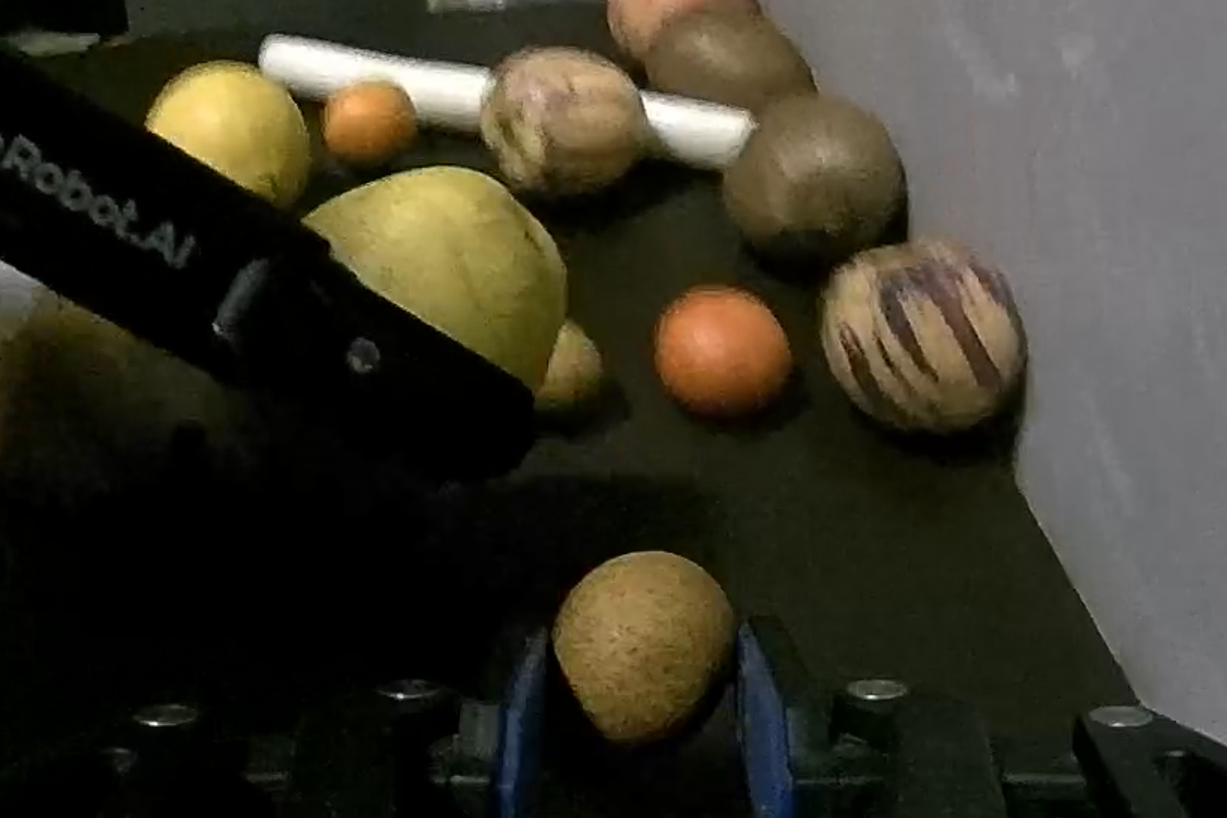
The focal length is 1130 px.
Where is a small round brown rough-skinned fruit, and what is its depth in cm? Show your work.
Location: (643, 629)
Edge pixels: (573, 692), (722, 592)
Size in pixels = √((722 − 573)² + (692 − 592)²) = 179 px
Physical size ≈ 2.3 cm
Depth = focal length × physical size ÷ size in pixels = 1130 × 2.3 ÷ 179 = 14.5 cm
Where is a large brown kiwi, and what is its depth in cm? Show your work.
Location: (818, 177)
Edge pixels: (773, 260), (862, 109)
Size in pixels = √((862 − 773)² + (260 − 109)²) = 175 px
Physical size ≈ 5.4 cm
Depth = focal length × physical size ÷ size in pixels = 1130 × 5.4 ÷ 175 = 34.9 cm
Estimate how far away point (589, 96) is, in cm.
35.9
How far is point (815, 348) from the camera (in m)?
0.32
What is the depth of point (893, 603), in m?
0.25
